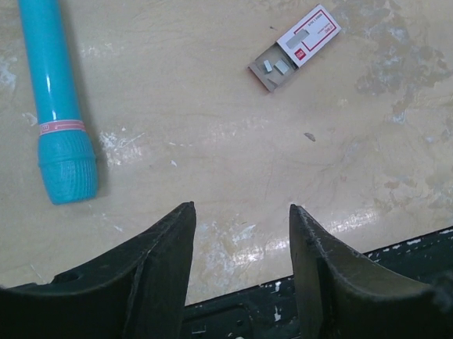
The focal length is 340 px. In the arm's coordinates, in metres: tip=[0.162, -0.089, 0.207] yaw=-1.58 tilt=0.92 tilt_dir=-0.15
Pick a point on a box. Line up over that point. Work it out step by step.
Box: at (307, 37)
Spot straight below the gripper: (213, 189)
Error right in the picture ≈ 0.094 m
Error up in the picture ≈ 0.161 m
Picture right, in the arm's axes = (cos(yaw), sin(yaw)) = (cos(-1.58), sin(-1.58)) = (-0.009, -1.000)
Picture up, in the arm's axes = (-sin(yaw), cos(yaw)) = (1.000, -0.009)
Move = error right × picture right + error up × picture up = 0.094 × (-0.009, -1.000) + 0.161 × (1.000, -0.009) = (0.160, -0.095) m
New position = tip + move = (0.162, -0.089) + (0.160, -0.095) = (0.322, -0.184) m
Distance to move = √(0.160² + (-0.095)²) = 0.186 m
Lined up before the move (within 0.02 m)? 0.186 ≥ 0.02, so no
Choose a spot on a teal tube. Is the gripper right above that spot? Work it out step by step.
Teal tube: at (67, 158)
Spot straight below the gripper: (213, 189)
Error right in the picture ≈ -0.125 m
Error up in the picture ≈ 0.027 m
Picture right, in the arm's axes = (cos(yaw), sin(yaw)) = (cos(-1.58), sin(-1.58)) = (-0.009, -1.000)
Picture up, in the arm's axes = (-sin(yaw), cos(yaw)) = (1.000, -0.009)
Move = error right × picture right + error up × picture up = -0.125 × (-0.009, -1.000) + 0.027 × (1.000, -0.009) = (0.028, 0.125) m
New position = tip + move = (0.162, -0.089) + (0.028, 0.125) = (0.190, 0.036) m
Distance to move = √(0.028² + 0.125²) = 0.128 m
Lined up (within 0.02 m)? 0.128 ≥ 0.02, so no
